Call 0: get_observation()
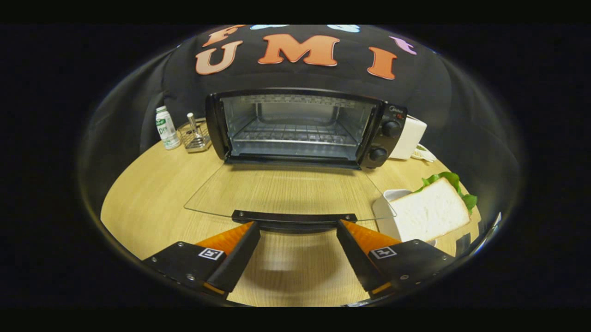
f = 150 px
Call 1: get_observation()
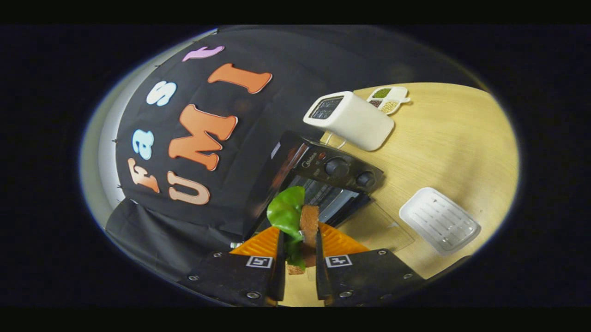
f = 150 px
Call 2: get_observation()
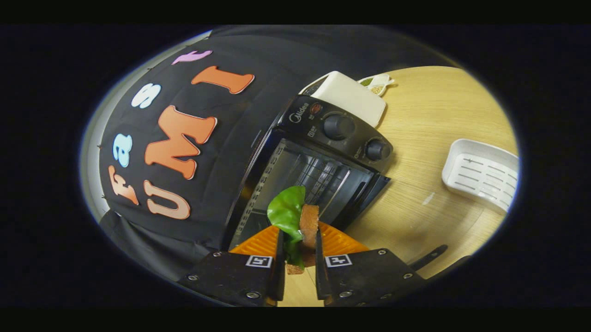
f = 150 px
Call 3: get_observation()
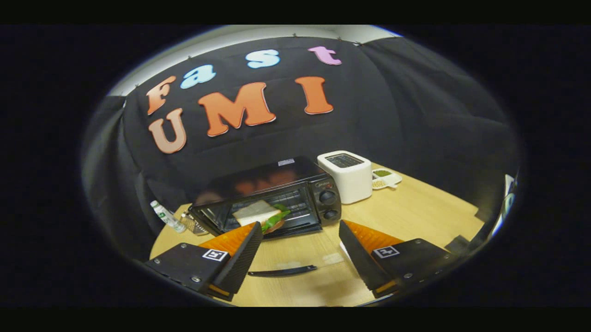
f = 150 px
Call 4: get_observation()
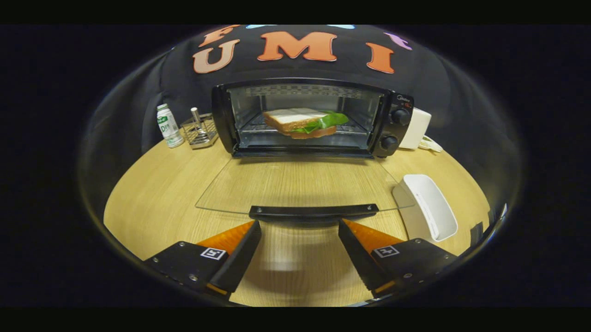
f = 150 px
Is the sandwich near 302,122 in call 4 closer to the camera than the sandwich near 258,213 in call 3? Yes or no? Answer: yes
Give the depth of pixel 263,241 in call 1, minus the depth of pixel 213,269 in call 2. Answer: 4.7 cm
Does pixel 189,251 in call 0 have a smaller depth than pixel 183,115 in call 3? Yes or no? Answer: yes
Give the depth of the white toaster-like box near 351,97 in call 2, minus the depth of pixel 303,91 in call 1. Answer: -32.4 cm
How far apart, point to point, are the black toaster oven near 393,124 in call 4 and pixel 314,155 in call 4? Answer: 17.6 cm
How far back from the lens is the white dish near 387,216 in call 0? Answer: 18.8 cm
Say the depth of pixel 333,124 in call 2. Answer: 15.6 cm
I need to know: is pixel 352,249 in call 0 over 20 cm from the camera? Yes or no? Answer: no
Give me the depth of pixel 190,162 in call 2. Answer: 51.8 cm
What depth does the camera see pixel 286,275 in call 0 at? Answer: 14.3 cm
